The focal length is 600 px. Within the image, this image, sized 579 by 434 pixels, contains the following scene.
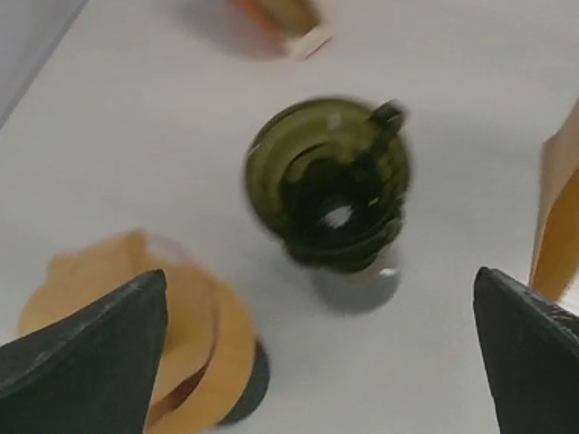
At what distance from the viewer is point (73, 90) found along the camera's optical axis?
27.35 inches

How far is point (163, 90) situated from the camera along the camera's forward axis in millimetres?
673

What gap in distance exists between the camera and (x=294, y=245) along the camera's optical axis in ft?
1.24

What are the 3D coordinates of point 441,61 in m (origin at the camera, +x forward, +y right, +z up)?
(0.625, 0.163, 0.167)

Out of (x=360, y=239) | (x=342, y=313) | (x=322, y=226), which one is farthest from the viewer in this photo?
(x=342, y=313)

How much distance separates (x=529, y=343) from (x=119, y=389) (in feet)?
0.26

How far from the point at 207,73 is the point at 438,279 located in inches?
13.48

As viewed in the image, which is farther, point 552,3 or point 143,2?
point 143,2

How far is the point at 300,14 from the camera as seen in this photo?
0.64 meters

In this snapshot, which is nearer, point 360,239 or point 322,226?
point 360,239

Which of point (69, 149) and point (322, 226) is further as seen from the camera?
point (69, 149)

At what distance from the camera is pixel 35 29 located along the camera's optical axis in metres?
0.70

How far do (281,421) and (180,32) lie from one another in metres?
0.45

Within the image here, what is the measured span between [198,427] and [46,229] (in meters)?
0.33

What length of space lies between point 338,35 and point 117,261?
1.329 feet

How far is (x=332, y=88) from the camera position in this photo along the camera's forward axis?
636 mm

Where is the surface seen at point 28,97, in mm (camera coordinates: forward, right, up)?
(702, -302, 138)

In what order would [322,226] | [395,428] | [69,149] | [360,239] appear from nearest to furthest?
[360,239] < [322,226] < [395,428] < [69,149]

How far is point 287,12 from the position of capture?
0.63 meters

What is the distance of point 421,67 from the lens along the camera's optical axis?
62.7cm

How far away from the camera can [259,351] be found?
0.53m

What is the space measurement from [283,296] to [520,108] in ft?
1.00

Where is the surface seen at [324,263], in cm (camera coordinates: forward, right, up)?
(40.7, 2.4, -3.2)
